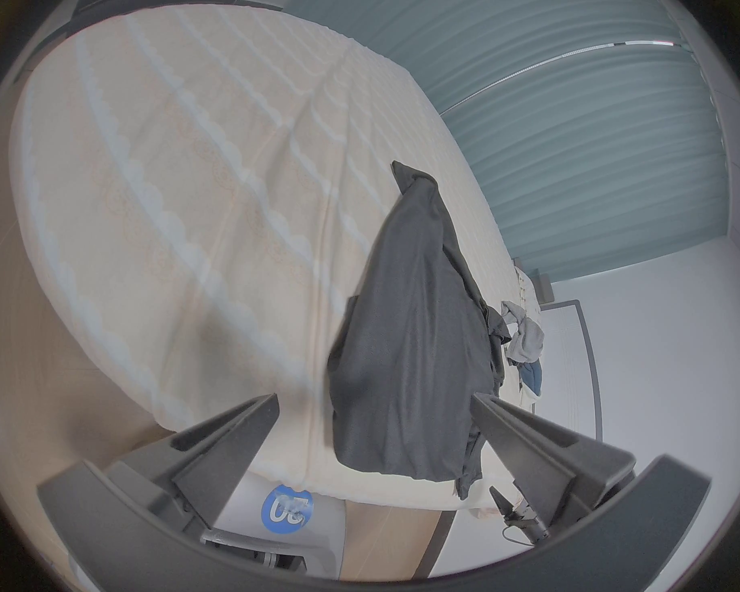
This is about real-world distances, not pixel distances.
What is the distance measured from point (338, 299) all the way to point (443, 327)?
7.75 inches

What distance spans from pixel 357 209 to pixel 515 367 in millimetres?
922

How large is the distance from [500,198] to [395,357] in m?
1.648

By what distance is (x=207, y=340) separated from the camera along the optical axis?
10.7 cm

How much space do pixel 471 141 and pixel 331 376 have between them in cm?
164.7

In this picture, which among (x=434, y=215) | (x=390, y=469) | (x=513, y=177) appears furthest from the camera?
(x=513, y=177)

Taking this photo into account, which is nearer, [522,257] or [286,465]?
[286,465]

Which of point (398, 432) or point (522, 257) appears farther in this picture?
point (522, 257)

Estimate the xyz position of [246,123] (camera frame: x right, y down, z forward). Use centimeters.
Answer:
(-11.5, -15.9, 14.2)

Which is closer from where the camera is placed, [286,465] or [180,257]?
[180,257]

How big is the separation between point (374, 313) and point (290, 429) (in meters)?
0.123

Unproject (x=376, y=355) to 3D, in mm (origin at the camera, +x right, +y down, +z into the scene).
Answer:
(6, 56, 194)

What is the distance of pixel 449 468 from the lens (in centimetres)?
25.6

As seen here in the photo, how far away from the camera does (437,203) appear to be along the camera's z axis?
349 millimetres

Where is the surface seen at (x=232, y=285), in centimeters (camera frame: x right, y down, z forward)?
(-9.2, -0.7, 12.5)

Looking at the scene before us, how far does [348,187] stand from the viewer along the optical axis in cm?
22.5

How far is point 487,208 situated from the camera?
104.2 centimetres

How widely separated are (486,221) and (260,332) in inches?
40.60

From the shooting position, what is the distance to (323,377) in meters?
0.160

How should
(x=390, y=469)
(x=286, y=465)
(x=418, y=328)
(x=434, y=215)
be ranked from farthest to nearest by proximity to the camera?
(x=434, y=215), (x=418, y=328), (x=390, y=469), (x=286, y=465)

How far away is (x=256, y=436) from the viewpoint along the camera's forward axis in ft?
0.234

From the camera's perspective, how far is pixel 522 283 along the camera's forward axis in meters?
1.277

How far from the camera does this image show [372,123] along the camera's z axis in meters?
0.306
